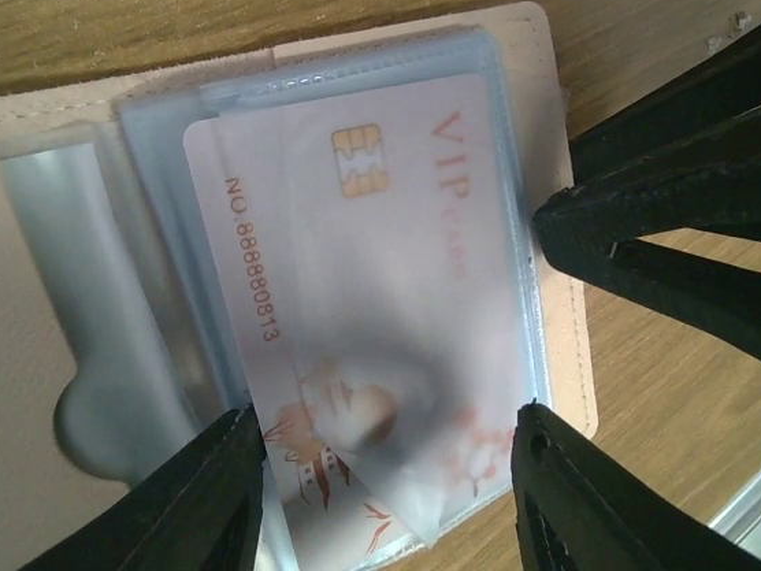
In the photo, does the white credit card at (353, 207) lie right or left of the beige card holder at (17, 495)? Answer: Right
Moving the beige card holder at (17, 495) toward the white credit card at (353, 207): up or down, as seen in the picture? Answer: Up
